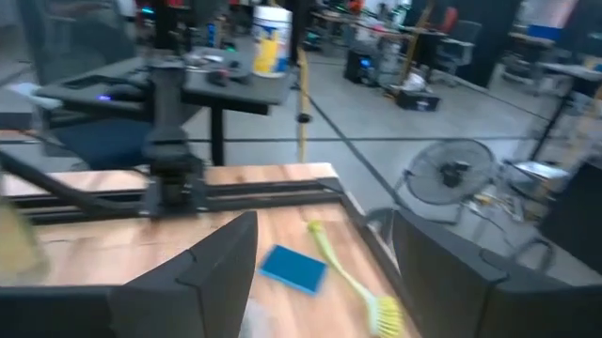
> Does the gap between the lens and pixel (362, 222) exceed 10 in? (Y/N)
Y
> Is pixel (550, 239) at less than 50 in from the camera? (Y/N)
N
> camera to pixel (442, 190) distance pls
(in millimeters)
The depth is 2035 mm.
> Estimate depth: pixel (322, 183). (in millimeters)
I'd estimate 742 mm.
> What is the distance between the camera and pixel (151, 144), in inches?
21.8 in from the camera.
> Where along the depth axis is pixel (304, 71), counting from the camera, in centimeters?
Roughly 131.9 cm from the viewpoint.
